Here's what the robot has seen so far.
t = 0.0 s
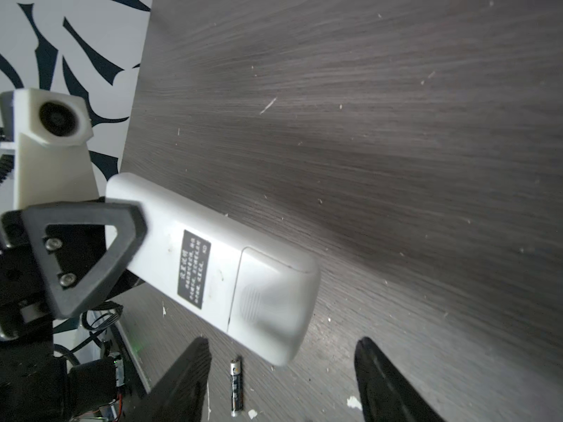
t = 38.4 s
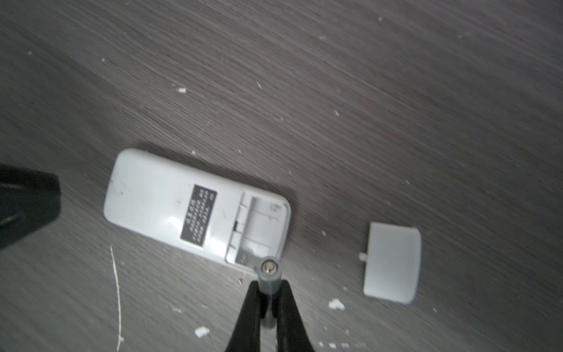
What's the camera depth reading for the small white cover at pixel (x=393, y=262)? 13.7 cm
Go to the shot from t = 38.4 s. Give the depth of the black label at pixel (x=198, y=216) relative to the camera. 13.7 cm
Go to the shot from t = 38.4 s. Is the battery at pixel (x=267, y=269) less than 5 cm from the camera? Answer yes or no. no
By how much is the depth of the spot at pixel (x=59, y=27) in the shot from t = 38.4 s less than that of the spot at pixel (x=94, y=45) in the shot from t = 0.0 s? 33.8 cm
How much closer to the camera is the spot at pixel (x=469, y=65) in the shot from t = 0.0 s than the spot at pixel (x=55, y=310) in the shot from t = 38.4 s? 3.2 cm
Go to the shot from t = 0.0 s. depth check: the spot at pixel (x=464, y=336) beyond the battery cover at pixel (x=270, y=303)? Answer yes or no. yes
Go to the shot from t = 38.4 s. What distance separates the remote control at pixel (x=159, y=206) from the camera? 14.0 cm
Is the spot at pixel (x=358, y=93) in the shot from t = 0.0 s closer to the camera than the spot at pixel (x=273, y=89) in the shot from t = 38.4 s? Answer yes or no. no
